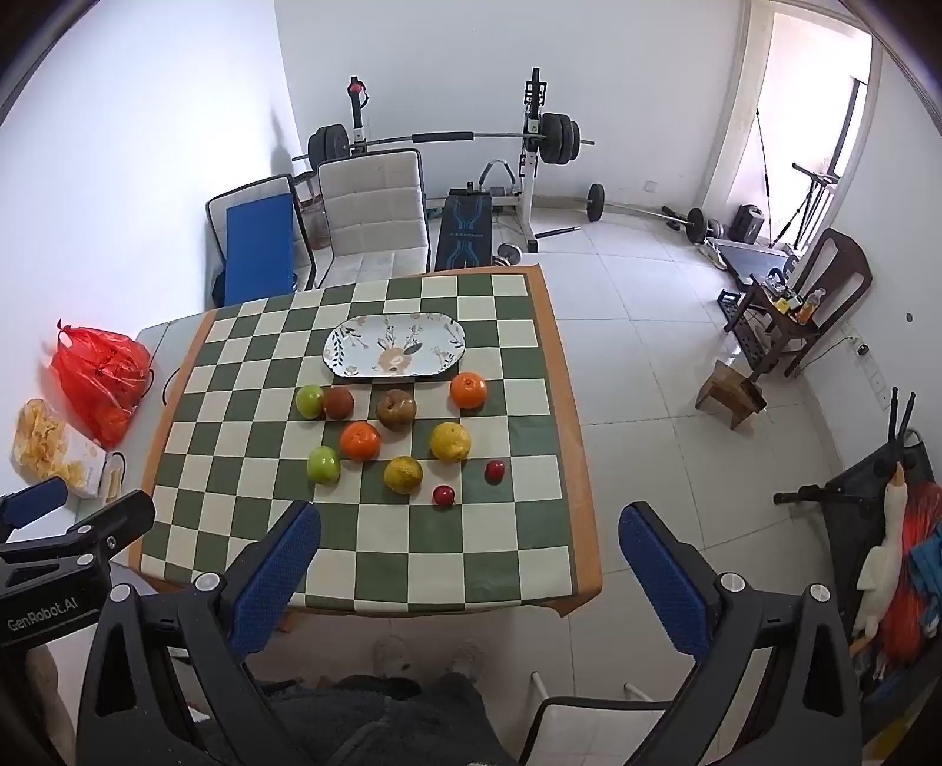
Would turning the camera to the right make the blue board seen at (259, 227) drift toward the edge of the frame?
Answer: yes
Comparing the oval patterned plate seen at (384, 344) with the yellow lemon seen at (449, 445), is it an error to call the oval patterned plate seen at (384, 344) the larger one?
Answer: no
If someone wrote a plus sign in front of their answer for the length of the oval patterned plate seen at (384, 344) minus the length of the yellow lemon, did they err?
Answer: no
